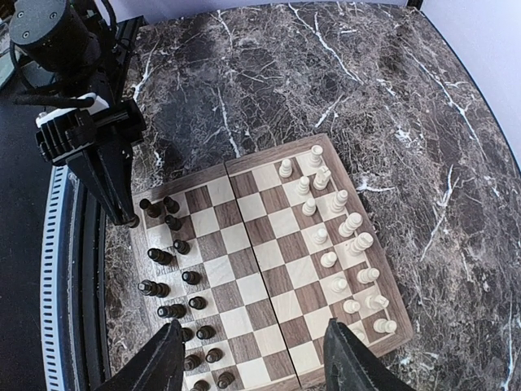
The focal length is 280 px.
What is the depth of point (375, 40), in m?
0.474
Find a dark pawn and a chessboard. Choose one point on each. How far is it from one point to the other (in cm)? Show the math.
Dark pawn: pixel (152, 211), depth ≈ 32.4 cm
Chessboard: pixel (256, 256), depth ≈ 31.0 cm
Gap across the image ≈ 13.5 cm
Depth gap = 32.4 − 31.0 = 1.4 cm
Distance = √(gap across the image² + depth gap²) = √(13.5² + 1.4²) = 13.6 cm
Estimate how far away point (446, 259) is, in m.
0.312
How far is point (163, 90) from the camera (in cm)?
44.9
